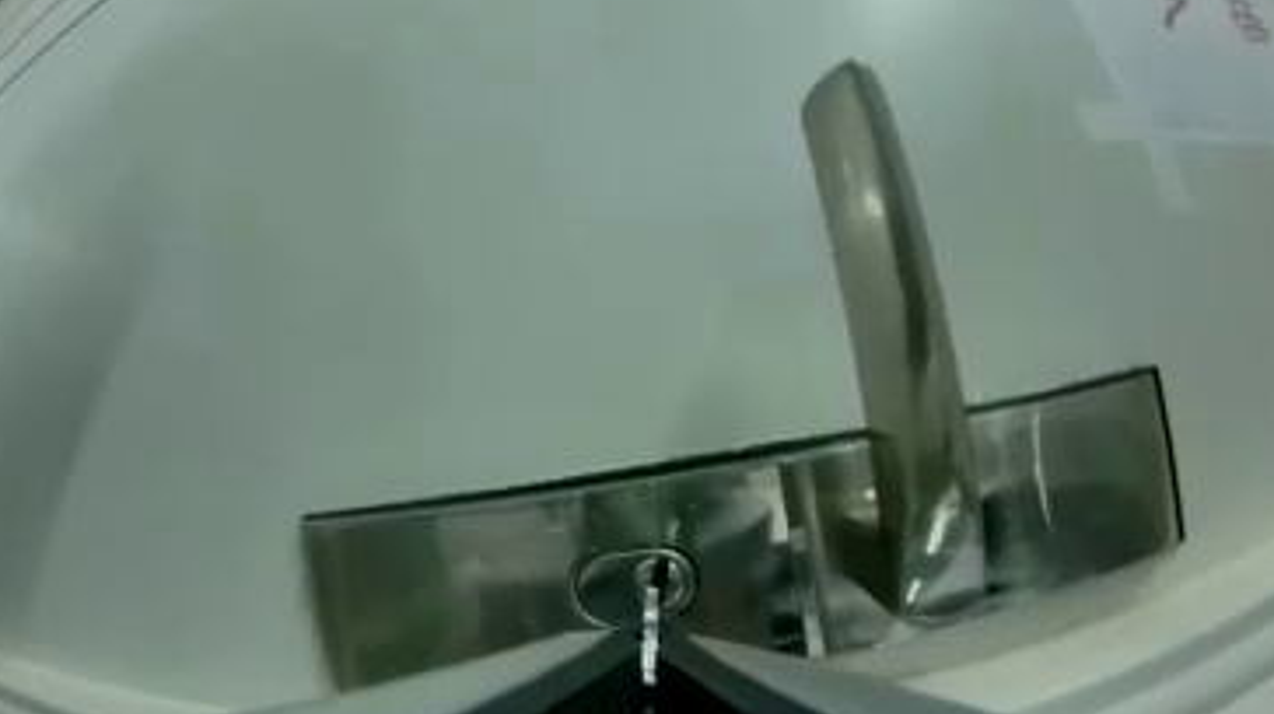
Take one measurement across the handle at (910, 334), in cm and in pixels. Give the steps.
Real size ≈ 2.3 cm
Opposite edges: (851, 343), (951, 329)
Size in pixels = √((951 - 851)² + (343 - 329)²) = 101 px
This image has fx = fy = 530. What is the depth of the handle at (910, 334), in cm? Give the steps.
Depth = focal length · real size / size in pixels = 530 · 2.3 / 101 = 12.1 cm
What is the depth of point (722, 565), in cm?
16.2
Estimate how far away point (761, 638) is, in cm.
15.6
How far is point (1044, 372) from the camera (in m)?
0.167
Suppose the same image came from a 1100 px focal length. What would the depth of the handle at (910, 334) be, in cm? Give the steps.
Depth = focal length · real size / size in pixels = 1100 · 2.3 / 101 = 25.0 cm
